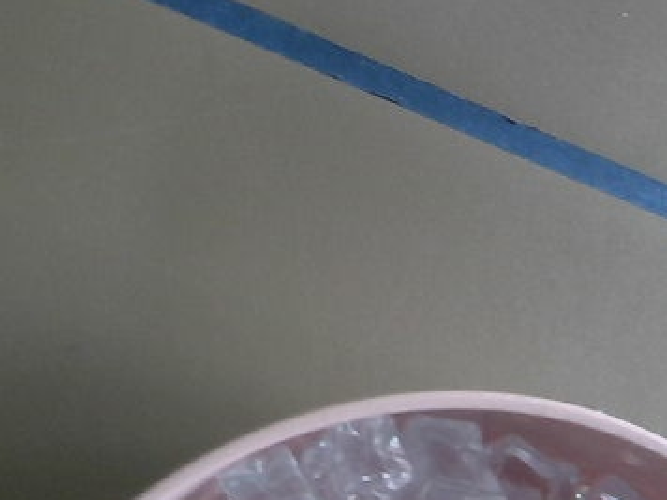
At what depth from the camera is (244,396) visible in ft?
0.88

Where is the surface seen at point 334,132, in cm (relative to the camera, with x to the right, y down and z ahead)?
(0.0, -3.6, 27.0)

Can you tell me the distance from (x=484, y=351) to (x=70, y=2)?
16.5cm

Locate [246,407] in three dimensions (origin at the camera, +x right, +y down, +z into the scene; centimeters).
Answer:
(-2.7, 4.9, 26.8)

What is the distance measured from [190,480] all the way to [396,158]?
0.13m

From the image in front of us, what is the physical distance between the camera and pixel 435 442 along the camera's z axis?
0.21 metres

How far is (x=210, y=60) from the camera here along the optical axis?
269 mm

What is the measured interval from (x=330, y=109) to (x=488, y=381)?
0.10m

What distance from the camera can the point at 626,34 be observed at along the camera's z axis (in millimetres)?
273

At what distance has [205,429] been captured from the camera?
0.878 ft

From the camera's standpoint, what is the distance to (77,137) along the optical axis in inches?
10.53

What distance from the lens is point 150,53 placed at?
0.880ft

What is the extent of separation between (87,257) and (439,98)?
118 millimetres

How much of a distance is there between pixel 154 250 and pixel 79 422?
0.187ft

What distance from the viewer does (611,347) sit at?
0.891 feet

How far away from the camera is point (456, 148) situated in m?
0.27

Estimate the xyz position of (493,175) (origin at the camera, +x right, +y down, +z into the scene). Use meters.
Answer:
(0.050, -0.024, 0.271)

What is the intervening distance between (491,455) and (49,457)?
0.14 meters
